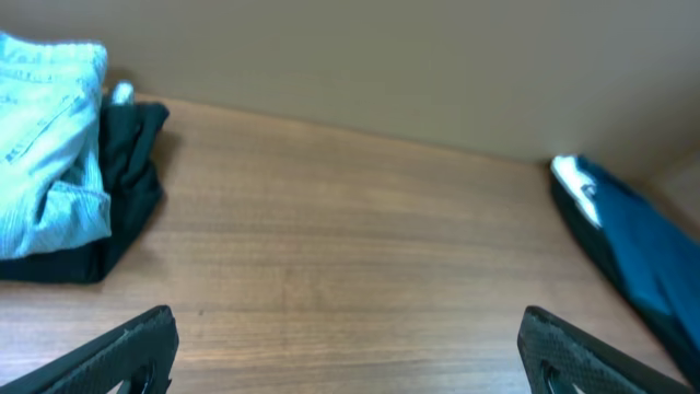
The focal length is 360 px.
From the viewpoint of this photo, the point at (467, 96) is 59.0 centimetres away.
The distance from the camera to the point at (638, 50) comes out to 56.4 centimetres.
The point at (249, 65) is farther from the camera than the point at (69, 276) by 20.7 centimetres.
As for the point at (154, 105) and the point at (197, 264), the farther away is the point at (154, 105).
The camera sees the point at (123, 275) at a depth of 32.2 centimetres.
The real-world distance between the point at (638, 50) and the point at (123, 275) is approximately 77.6 centimetres.
